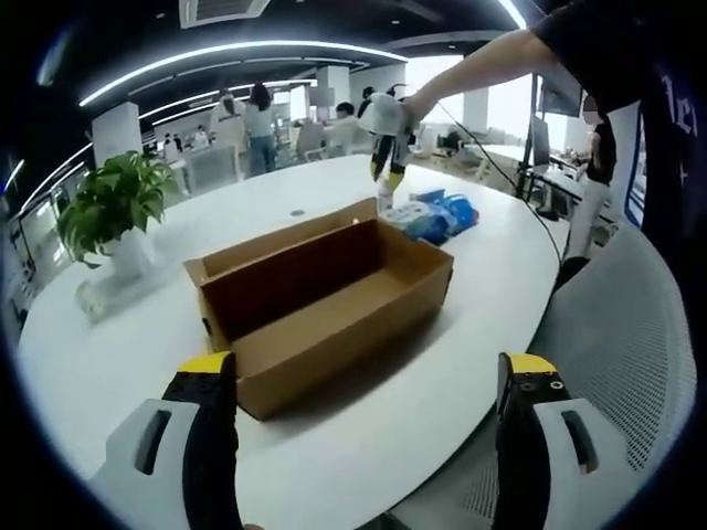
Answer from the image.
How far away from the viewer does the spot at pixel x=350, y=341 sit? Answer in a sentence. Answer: Measured from the camera, the spot at pixel x=350, y=341 is 21.2 cm away.
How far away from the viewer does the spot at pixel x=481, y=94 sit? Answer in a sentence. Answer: Measured from the camera, the spot at pixel x=481, y=94 is 364.7 cm away.
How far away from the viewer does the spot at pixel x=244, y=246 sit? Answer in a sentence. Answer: Measured from the camera, the spot at pixel x=244, y=246 is 40.2 cm away.
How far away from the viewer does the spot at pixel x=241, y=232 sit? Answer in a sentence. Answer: Measured from the camera, the spot at pixel x=241, y=232 is 53.7 cm away.
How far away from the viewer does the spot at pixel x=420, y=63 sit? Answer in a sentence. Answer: Measured from the camera, the spot at pixel x=420, y=63 is 418.6 cm away.
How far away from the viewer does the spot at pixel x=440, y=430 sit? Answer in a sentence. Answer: Measured from the camera, the spot at pixel x=440, y=430 is 18.4 cm away.
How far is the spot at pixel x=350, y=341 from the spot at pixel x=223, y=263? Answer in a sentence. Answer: The distance from the spot at pixel x=350, y=341 to the spot at pixel x=223, y=263 is 30.5 cm.
